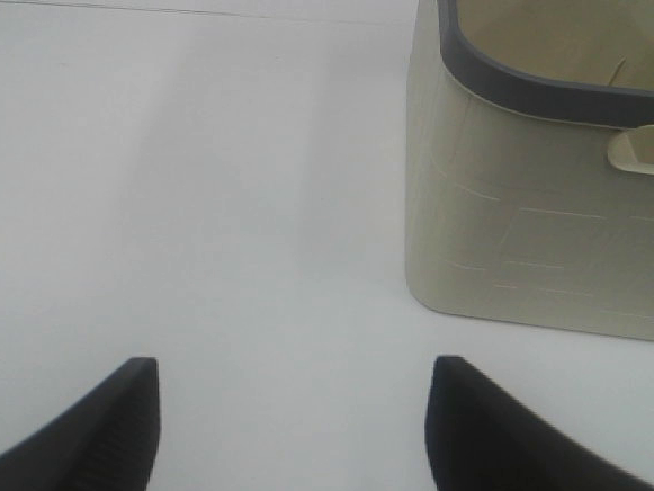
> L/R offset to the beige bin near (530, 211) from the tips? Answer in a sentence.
Relative to the jaws, the side-to-side position of the beige bin is 14 centimeters to the right.
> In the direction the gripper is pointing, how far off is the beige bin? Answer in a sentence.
Moving straight along its axis, the tool tip reaches the level of the beige bin after 21 centimeters.
